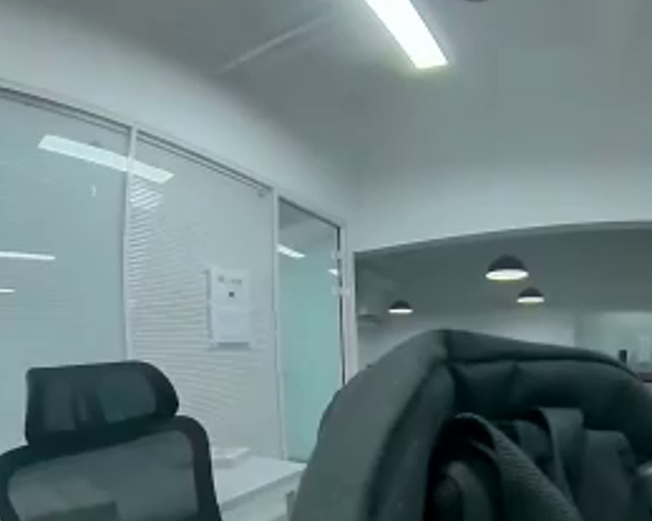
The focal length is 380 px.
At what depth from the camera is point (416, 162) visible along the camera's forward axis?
11.082 ft

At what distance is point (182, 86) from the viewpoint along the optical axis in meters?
2.343

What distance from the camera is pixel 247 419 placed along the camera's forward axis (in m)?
2.208

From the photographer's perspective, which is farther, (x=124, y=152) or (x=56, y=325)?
(x=124, y=152)

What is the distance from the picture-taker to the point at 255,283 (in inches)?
100.02

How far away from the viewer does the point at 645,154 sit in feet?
7.560

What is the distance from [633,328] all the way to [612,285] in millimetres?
1036

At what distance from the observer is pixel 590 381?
0.133 meters

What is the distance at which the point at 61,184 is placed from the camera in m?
1.664

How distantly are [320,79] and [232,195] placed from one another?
1.313 meters

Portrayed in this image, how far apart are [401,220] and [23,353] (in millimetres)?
2830

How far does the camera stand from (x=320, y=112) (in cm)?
355.4

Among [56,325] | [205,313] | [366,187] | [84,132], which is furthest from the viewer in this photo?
[366,187]

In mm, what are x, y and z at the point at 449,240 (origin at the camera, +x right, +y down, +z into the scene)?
(998, -199, 3135)

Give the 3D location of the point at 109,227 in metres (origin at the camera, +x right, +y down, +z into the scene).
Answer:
(-1.026, -0.207, 1.816)

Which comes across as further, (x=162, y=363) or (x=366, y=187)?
(x=366, y=187)

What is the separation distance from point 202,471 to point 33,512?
1.366ft

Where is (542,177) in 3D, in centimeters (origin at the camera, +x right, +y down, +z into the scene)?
(157.6, -71.7, 273.2)

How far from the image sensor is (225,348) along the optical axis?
87.22 inches

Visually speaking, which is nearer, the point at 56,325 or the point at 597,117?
the point at 56,325

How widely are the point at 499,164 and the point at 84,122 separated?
2.714 m

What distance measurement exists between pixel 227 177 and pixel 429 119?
181.8cm

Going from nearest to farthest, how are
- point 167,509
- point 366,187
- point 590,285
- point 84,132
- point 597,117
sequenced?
point 167,509 → point 84,132 → point 597,117 → point 366,187 → point 590,285
